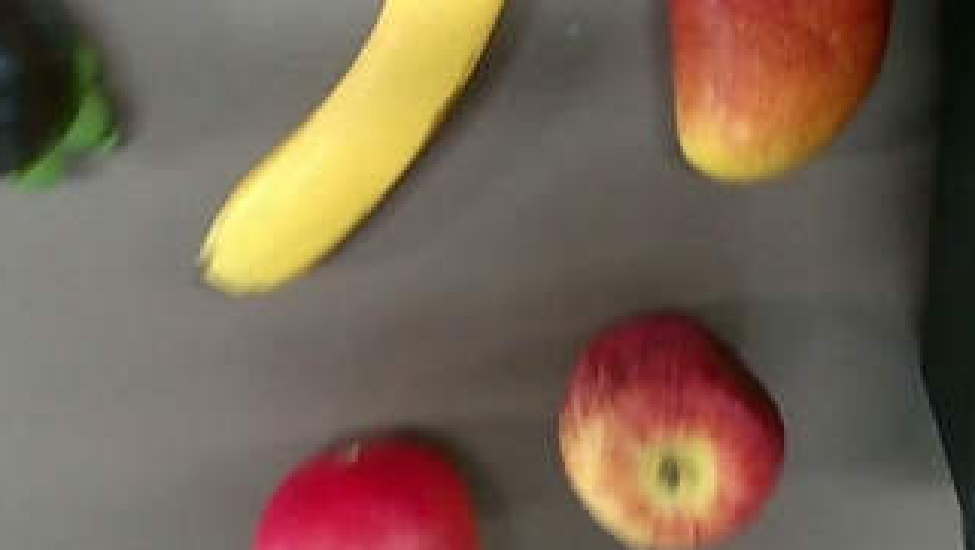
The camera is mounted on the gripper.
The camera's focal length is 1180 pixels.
Q: To put the apple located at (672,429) dead centre, is aiming the camera a bit more to the left the correct fix? Format: JSON
A: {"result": "no"}
Q: If this photo were printed as a transparency, would the apple appear on the right or left when viewed face-down? Format: JSON
A: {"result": "left"}
